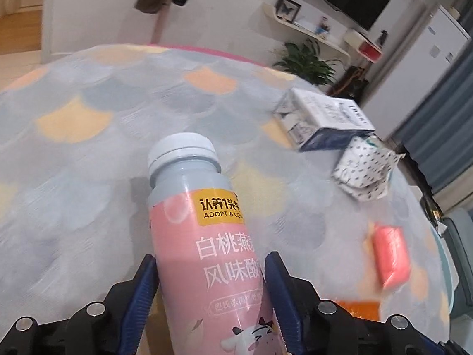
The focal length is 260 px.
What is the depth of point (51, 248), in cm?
11.7
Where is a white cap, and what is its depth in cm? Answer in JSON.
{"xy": [172, 147], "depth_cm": 12.5}
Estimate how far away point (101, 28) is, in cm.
119.7
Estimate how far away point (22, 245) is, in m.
0.110
